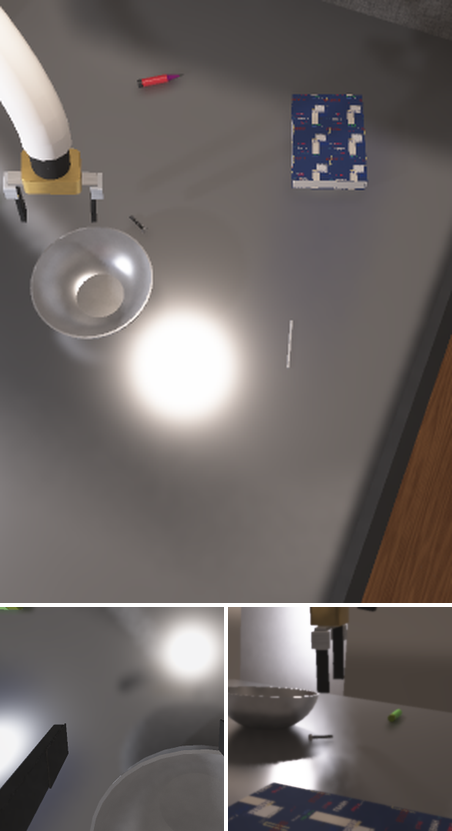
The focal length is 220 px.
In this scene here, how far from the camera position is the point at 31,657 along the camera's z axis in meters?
0.245

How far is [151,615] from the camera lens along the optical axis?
0.197m

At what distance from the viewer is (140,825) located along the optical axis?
0.858ft

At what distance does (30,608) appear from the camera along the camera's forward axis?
22.6 centimetres

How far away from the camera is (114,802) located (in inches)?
9.02

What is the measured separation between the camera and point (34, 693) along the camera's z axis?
0.259 metres

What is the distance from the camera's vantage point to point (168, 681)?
21.5 centimetres
